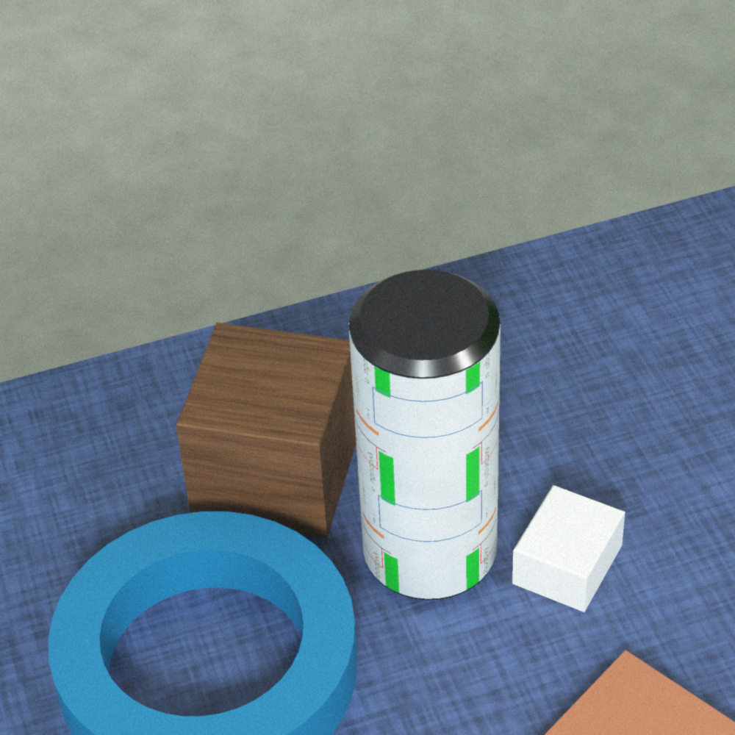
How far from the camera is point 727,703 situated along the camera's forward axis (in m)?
0.721

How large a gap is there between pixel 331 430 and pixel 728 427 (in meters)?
0.174

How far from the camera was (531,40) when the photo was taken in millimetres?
2513

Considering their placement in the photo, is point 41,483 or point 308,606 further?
point 41,483

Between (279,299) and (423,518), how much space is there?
1493 mm

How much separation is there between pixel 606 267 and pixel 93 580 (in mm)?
286

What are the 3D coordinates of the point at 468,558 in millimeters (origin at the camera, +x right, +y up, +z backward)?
(39, -73, -743)

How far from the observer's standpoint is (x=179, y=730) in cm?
69.4

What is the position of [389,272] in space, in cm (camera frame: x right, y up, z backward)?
(2.5, 10.9, -222.4)

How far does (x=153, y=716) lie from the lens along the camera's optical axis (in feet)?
2.292

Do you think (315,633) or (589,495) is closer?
(315,633)

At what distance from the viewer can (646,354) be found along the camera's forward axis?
2.776ft

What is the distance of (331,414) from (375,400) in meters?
0.075

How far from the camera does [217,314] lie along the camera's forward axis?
218.8 centimetres

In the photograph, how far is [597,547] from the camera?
74.5 cm

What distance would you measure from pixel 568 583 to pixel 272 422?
0.423ft

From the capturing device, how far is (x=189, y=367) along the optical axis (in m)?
0.852

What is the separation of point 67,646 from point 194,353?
178 mm

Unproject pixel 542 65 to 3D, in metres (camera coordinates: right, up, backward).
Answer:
(0.222, 0.385, -2.478)

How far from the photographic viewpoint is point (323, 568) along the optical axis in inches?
29.20
